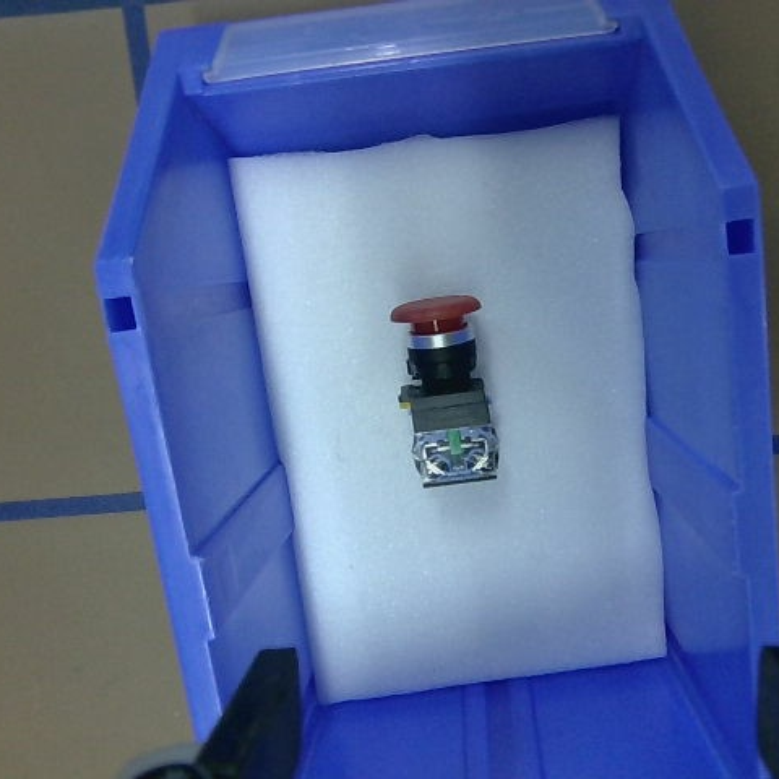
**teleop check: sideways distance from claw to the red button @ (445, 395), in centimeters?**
left by 2.6 centimeters

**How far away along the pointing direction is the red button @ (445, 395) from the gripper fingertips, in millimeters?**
156 millimeters

